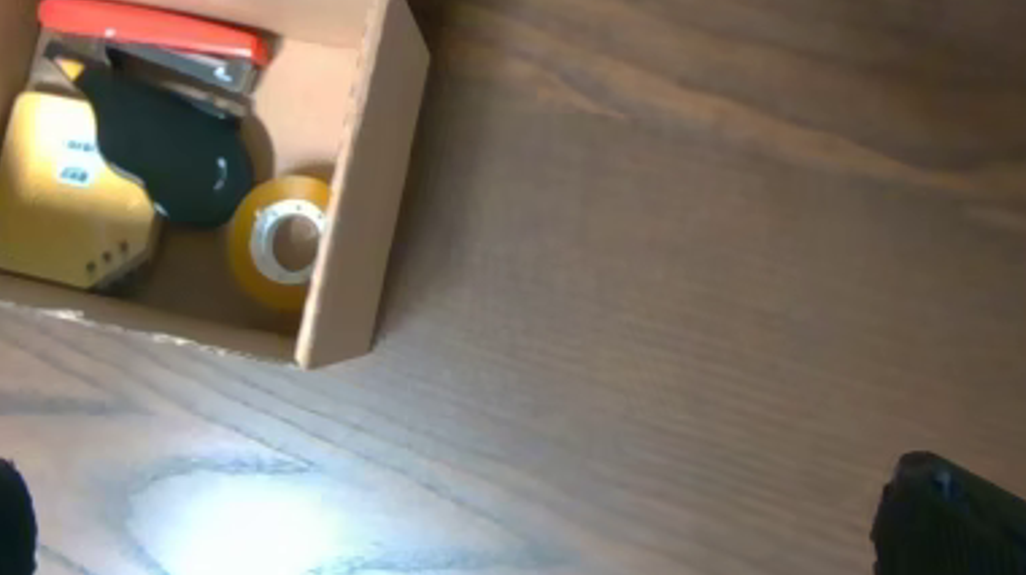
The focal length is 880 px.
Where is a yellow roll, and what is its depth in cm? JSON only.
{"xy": [292, 198], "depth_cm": 36.7}
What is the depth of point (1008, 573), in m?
0.072
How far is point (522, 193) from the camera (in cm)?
37.6
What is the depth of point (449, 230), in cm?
37.8
